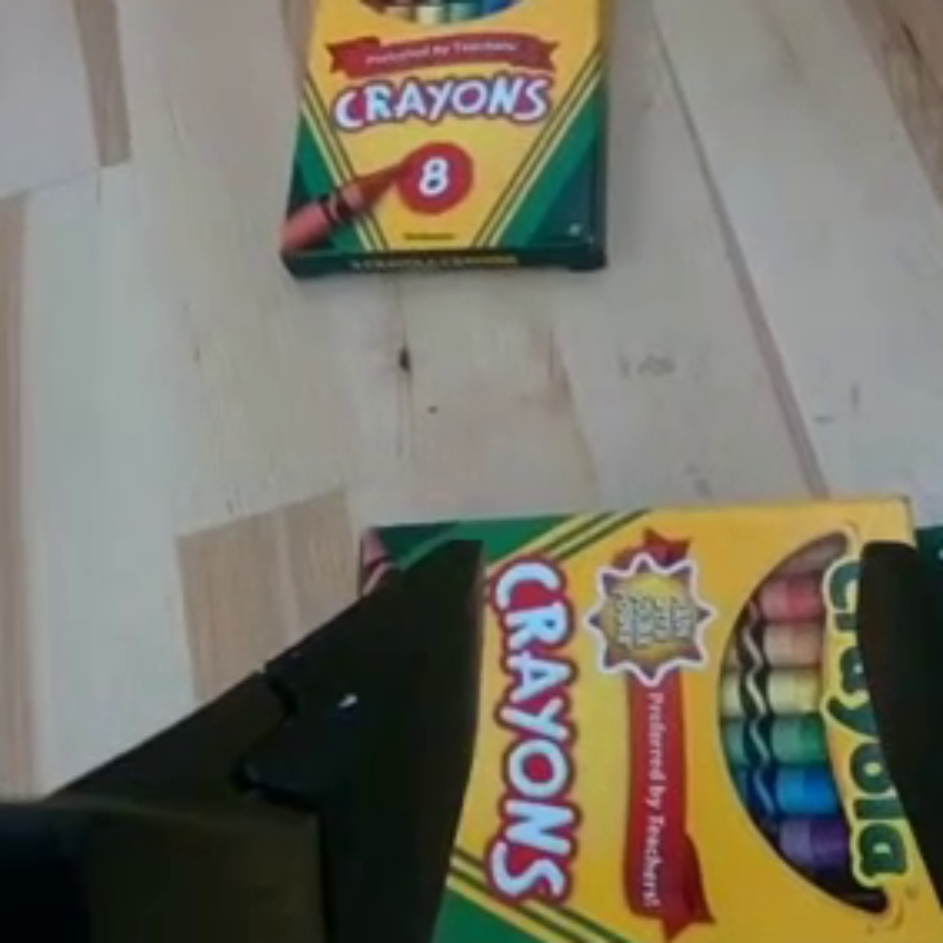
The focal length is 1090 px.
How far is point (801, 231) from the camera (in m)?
0.24
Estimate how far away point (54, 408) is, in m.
0.24
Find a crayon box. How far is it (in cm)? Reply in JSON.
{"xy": [448, 178], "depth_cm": 24.1}
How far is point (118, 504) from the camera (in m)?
0.23
